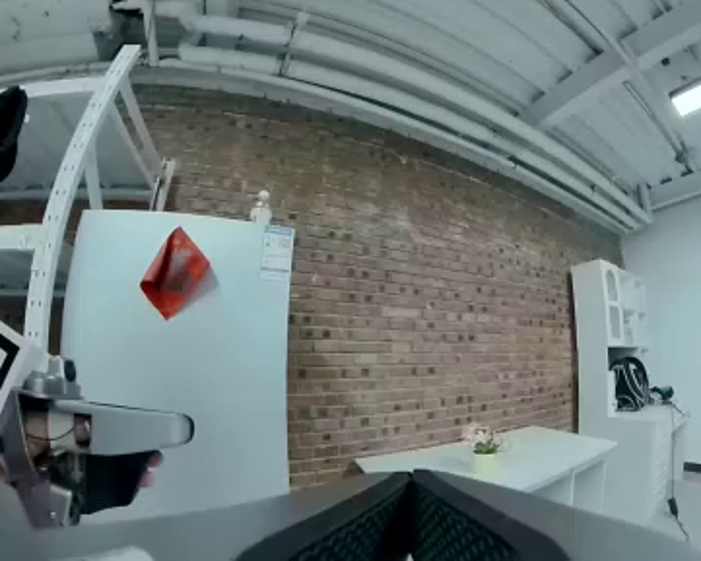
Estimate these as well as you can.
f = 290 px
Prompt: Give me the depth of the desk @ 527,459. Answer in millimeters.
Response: Approximately 975 mm

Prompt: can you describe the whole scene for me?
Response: it's a wide-angle view of a room with a brick wall and exposed pipes along the ceiling. a pale fridge-like cabinet with a red diamond-shaped decoration stands on the left next to a metal shelf, and a low white table with a small potted plant sits by the wall. there's a white cabinet with a black bag on the right, and gripper parts show along the left and bottom.

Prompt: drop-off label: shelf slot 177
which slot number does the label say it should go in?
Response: it should go in shelf slot 177.

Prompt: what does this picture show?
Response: a fisheye view from a gripper of a room with a brick wall, white furniture and some gripper parts in the foreground.

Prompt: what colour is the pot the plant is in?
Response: yellow-green

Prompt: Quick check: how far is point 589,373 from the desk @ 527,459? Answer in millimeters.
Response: Approximately 1104 mm

